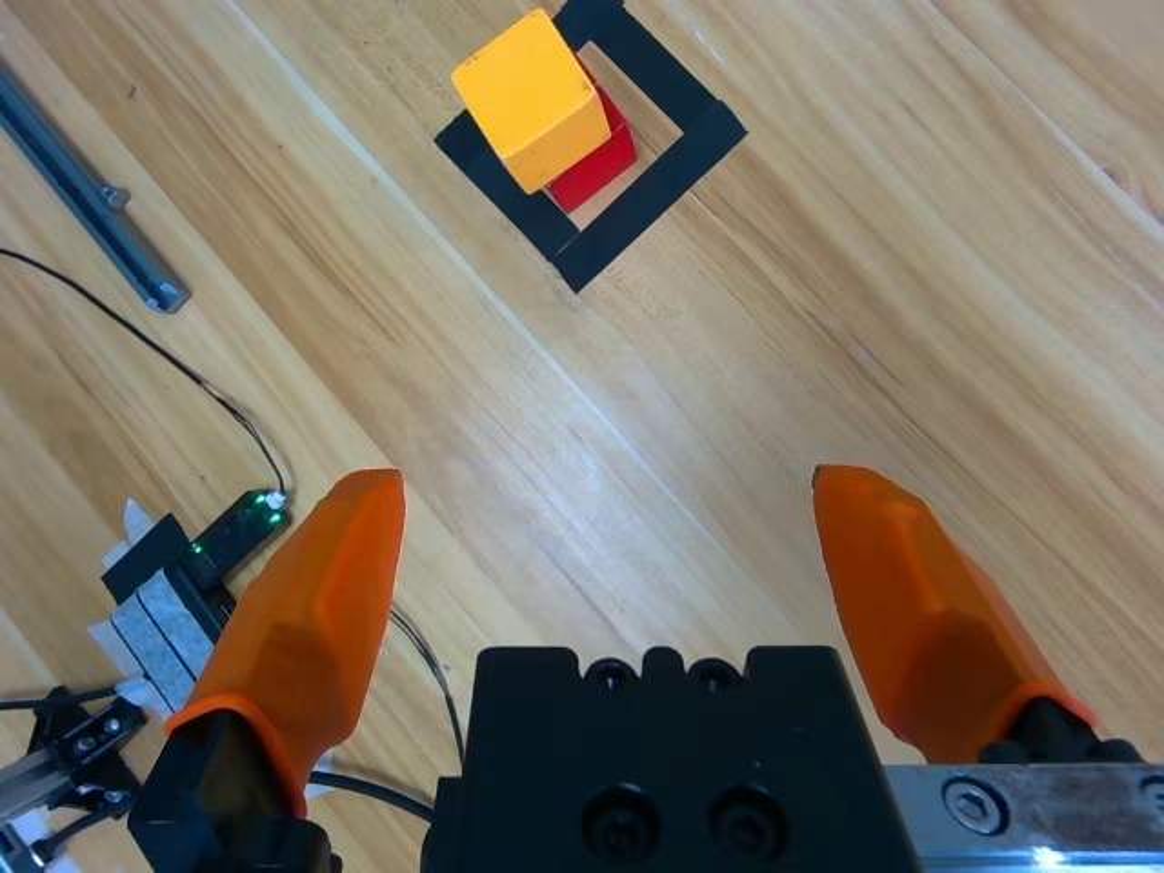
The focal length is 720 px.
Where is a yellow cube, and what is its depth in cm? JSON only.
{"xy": [531, 99], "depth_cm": 24.5}
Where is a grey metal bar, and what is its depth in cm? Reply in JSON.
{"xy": [99, 204], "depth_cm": 35.4}
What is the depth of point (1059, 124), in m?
0.287
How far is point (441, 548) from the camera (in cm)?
34.0
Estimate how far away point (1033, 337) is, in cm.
29.1
